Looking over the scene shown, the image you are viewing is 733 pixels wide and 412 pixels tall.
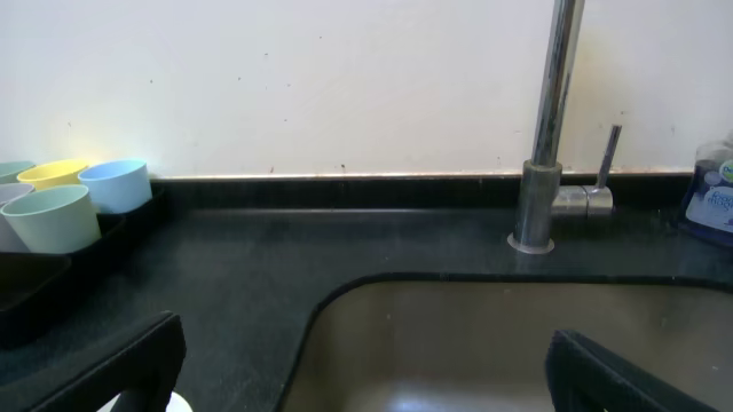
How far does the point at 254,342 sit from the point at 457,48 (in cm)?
37.6

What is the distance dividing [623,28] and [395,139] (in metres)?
0.278

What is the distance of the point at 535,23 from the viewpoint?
0.412 meters

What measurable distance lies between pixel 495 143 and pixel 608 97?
137mm

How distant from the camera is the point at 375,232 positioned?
45.3 centimetres

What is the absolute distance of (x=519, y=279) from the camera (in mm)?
365

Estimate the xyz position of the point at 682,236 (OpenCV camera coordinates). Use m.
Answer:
(0.349, 0.029, 0.410)

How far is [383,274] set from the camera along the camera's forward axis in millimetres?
378

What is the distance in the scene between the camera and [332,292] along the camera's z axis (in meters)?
0.359

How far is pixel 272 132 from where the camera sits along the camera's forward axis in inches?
19.60

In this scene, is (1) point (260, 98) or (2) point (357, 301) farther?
(1) point (260, 98)

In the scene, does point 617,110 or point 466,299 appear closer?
point 466,299

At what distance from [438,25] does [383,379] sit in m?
0.371

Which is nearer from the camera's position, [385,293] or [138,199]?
[385,293]

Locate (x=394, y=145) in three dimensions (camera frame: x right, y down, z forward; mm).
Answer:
(39, -83, 489)

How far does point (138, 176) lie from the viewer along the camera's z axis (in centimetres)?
47.4

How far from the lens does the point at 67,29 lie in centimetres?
46.2
